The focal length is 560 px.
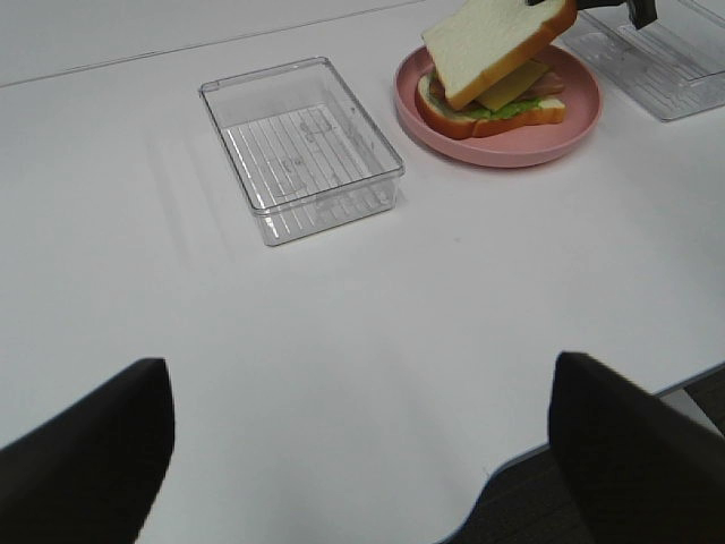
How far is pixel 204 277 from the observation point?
1.474 ft

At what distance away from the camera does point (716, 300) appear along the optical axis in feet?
1.431

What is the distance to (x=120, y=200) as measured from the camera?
1.660 feet

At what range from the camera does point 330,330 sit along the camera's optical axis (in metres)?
0.417

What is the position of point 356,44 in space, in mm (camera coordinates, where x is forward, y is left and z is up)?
(683, 5, 246)

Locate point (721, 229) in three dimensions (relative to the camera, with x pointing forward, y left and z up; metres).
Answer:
(0.486, -0.310, 0.015)

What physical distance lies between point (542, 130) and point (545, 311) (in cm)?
21.9

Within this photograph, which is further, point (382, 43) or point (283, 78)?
point (382, 43)

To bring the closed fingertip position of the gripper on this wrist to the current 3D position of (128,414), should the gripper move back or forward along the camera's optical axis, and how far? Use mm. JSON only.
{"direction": "back", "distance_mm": 22}

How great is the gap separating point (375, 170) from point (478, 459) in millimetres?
276

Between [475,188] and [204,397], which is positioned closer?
[204,397]

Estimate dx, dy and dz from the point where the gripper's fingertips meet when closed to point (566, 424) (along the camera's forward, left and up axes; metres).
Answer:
(-0.008, -0.041, -0.004)

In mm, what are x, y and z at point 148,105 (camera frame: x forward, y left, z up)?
(598, 225, 150)

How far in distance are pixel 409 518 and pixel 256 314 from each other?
180 mm

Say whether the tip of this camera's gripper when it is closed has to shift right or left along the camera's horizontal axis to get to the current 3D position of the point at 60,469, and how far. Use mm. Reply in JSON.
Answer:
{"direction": "left", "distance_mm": 41}

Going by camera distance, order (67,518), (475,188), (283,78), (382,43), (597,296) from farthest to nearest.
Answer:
(382,43), (283,78), (475,188), (597,296), (67,518)

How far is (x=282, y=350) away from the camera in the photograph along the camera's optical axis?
40.5cm

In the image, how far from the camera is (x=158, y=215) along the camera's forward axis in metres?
0.494

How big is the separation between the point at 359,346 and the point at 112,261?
0.712 ft

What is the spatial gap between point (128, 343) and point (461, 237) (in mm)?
276

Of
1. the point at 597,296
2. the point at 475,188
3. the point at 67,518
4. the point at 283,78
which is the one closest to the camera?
the point at 67,518

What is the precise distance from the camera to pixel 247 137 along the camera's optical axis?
0.565 m

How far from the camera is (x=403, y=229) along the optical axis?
1.590 feet

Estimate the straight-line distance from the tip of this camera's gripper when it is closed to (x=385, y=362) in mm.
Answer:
284

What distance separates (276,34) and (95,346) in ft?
1.484

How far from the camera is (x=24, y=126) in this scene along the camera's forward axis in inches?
22.59

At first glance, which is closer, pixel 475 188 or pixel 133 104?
pixel 475 188
